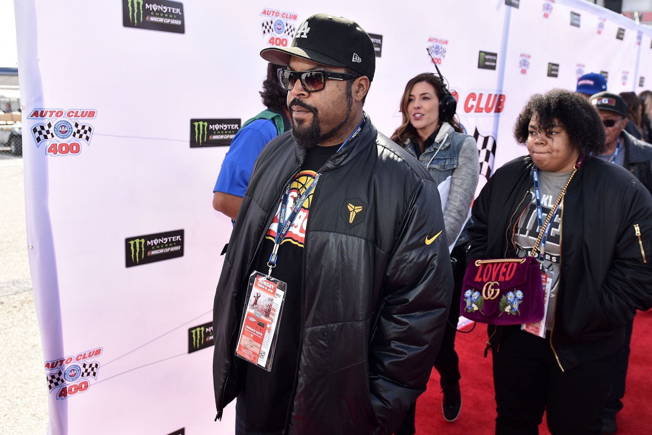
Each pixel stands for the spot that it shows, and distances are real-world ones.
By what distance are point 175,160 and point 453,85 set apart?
8.39 feet

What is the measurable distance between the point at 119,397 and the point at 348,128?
5.80 feet

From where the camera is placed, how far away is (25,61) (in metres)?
1.94

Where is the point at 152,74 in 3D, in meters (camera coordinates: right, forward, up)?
(-0.80, 2.32, 0.66)

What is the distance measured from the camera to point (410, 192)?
1.49m

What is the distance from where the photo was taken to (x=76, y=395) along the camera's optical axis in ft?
7.46

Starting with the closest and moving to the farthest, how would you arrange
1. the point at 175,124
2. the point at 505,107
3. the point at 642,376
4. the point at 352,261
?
the point at 352,261 → the point at 175,124 → the point at 642,376 → the point at 505,107

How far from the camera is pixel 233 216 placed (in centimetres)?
225

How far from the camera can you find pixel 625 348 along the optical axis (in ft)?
10.1

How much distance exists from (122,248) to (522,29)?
414 cm

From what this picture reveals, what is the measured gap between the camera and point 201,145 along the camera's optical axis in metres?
2.59

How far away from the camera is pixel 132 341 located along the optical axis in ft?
8.05

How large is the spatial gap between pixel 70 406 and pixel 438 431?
2000mm

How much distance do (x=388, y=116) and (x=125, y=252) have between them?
2.09 metres

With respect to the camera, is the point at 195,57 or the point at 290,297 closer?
the point at 290,297

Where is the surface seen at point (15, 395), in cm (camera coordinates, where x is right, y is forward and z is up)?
(-203, 332, -116)

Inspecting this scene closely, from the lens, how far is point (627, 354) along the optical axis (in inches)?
124

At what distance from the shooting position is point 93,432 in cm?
235

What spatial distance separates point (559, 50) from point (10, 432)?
577 cm

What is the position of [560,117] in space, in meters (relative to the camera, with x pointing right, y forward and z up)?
(0.99, 2.12, 0.42)

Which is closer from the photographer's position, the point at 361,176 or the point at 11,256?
the point at 361,176

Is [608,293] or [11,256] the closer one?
[608,293]

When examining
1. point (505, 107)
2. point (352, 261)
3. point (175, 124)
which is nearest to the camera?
point (352, 261)
